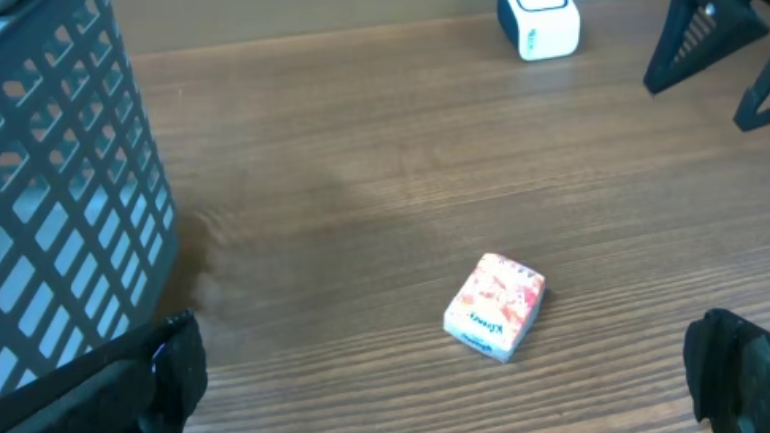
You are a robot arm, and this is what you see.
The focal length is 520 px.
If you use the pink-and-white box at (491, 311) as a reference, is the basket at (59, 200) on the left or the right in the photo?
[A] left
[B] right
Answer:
A
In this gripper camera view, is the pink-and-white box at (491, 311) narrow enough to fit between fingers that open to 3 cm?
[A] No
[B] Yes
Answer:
A
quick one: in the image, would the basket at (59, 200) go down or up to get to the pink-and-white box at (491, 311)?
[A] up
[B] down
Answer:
B
